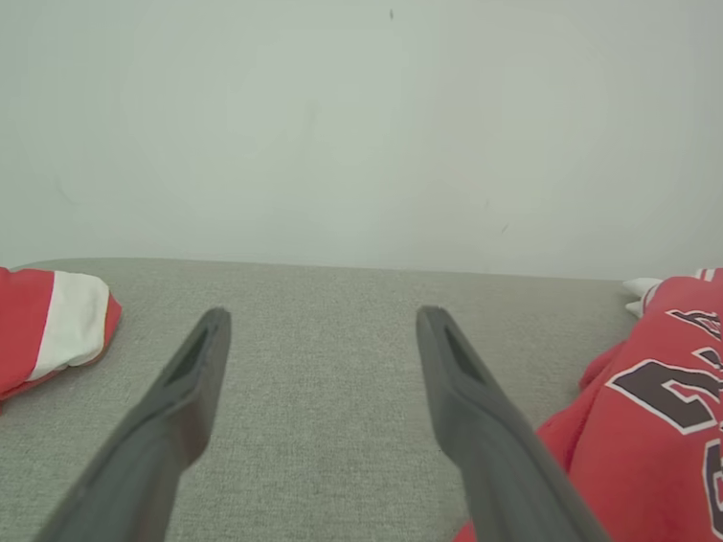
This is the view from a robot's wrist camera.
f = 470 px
Which is at less depth: pixel (604, 417) or pixel (32, 184)?
Options: pixel (32, 184) | pixel (604, 417)
pixel (604, 417)
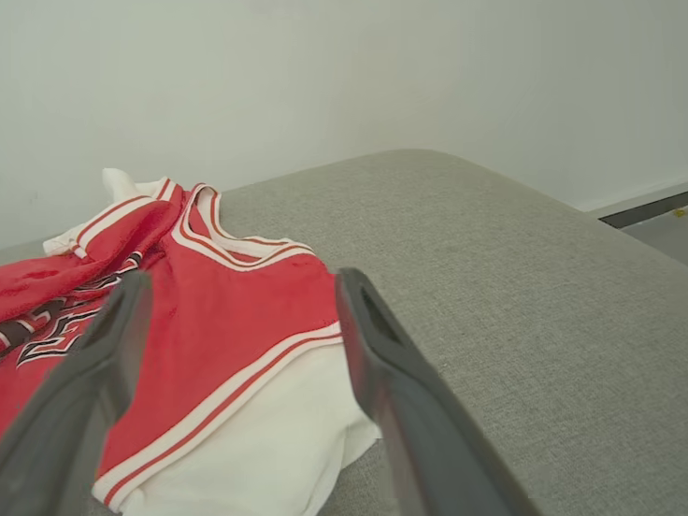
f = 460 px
Which is at less depth: pixel (78, 396) or pixel (240, 84)?
Options: pixel (240, 84) | pixel (78, 396)
pixel (78, 396)
